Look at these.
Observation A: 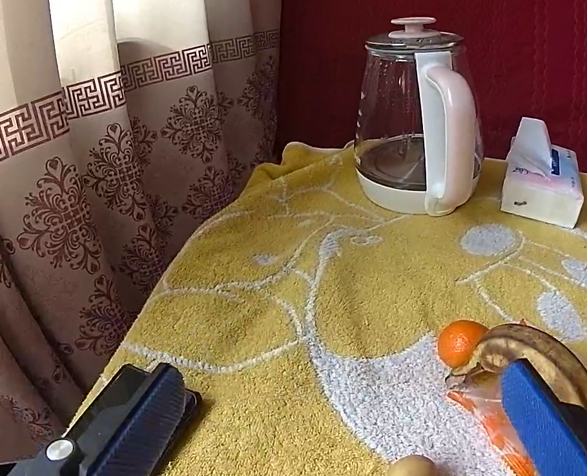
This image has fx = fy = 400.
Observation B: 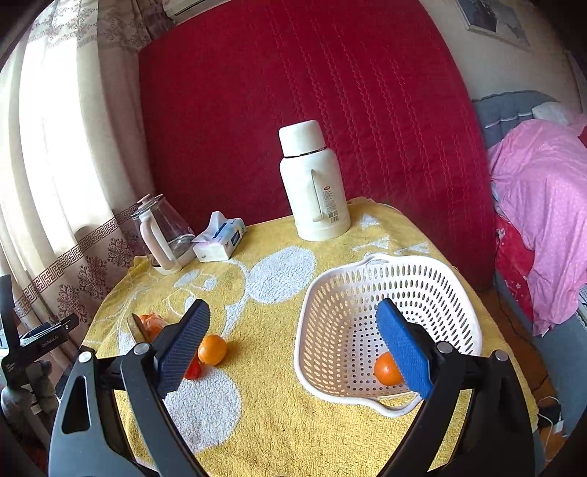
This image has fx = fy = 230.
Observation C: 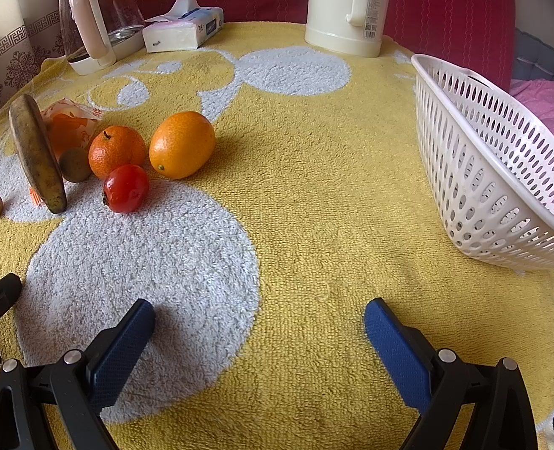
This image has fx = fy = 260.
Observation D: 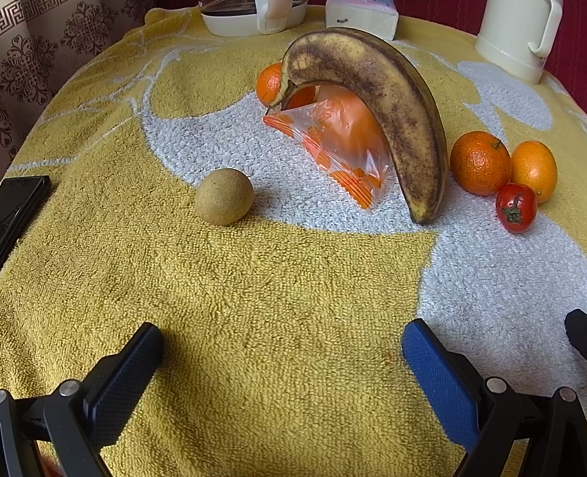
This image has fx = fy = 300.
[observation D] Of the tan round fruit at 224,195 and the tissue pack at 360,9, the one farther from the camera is the tissue pack.
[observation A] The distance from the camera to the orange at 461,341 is twenty-three centimetres.
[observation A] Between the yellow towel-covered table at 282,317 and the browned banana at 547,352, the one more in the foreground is the browned banana.
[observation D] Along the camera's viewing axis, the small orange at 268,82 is seventeen centimetres out.
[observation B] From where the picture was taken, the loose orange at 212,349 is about twenty-six centimetres away.
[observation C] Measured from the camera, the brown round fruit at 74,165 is fourteen centimetres away.
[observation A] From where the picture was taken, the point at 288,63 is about one hundred four centimetres away.
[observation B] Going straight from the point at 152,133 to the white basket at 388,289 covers one hundred thirty-seven centimetres.
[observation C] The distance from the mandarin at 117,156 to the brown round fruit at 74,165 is five centimetres.
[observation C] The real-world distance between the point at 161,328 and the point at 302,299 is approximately seven centimetres.
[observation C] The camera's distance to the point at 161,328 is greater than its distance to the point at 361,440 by three centimetres.
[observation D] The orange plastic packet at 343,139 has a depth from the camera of fourteen centimetres.
